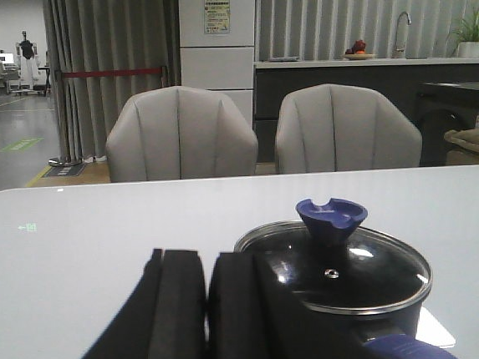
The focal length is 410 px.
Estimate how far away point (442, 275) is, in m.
0.52
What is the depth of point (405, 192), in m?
0.82
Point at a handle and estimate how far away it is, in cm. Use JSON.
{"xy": [331, 221], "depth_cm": 34.3}
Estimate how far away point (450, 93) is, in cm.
211.1
